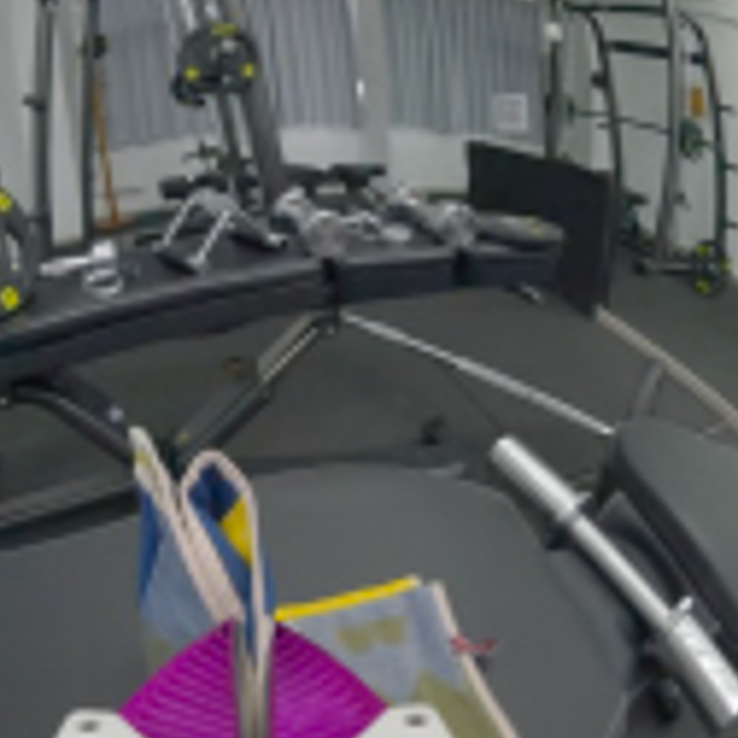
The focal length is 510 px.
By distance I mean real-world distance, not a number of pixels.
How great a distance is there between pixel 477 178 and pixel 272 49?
2287 mm

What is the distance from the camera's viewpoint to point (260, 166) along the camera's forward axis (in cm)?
215.8

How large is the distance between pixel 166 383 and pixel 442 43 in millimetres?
4425

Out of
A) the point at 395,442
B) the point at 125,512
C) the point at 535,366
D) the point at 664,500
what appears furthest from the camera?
the point at 535,366

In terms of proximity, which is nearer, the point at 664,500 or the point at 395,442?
the point at 664,500

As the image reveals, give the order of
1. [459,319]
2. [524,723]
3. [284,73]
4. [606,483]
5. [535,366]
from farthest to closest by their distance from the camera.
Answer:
[284,73], [459,319], [535,366], [606,483], [524,723]

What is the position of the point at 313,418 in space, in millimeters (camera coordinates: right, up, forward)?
(-163, -146, 1512)

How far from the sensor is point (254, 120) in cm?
204.1

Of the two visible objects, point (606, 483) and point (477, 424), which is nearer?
point (606, 483)

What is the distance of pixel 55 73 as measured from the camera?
2.85 m

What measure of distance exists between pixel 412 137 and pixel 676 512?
4785 mm

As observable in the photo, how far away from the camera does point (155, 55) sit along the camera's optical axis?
3446 mm

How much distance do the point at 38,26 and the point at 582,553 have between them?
239.2 cm

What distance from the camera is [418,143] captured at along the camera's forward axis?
4661 millimetres

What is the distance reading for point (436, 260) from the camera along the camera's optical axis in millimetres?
891

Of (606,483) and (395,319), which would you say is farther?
(395,319)

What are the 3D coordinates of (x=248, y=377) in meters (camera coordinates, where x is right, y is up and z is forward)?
(-0.239, -0.016, 1.011)

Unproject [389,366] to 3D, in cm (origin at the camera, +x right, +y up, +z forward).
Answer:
(7.5, 1.2, 182.2)

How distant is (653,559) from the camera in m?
0.46

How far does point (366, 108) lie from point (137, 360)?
11.882 feet

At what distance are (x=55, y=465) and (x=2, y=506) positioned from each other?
326 mm

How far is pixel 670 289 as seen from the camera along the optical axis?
3110mm

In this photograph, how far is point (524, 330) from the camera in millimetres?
2224
